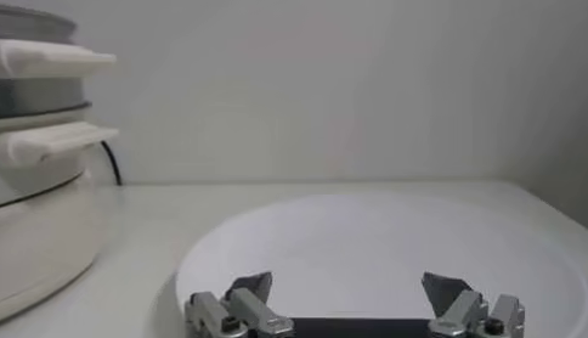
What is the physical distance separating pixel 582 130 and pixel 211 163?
597mm

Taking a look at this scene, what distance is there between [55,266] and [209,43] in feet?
1.271

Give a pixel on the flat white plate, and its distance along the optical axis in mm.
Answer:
(385, 253), 387 mm

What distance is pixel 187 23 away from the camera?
608 millimetres

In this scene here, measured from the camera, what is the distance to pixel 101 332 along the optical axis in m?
0.295

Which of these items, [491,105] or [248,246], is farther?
[491,105]

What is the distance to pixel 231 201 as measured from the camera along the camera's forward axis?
0.578 m

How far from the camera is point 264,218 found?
419 millimetres

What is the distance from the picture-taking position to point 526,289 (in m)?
0.295

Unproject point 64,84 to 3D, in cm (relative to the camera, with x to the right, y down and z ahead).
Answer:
(-19.0, -7.0, 35.1)

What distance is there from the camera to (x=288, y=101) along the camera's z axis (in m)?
0.622

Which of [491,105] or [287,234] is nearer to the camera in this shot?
[287,234]

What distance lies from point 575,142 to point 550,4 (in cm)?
21.8

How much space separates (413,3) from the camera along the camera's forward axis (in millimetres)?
570

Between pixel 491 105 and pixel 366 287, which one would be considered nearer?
pixel 366 287

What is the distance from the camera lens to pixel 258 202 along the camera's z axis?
567mm

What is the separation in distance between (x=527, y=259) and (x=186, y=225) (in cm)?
37.4

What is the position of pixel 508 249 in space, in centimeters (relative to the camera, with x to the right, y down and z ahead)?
(19.8, 7.4, 34.6)
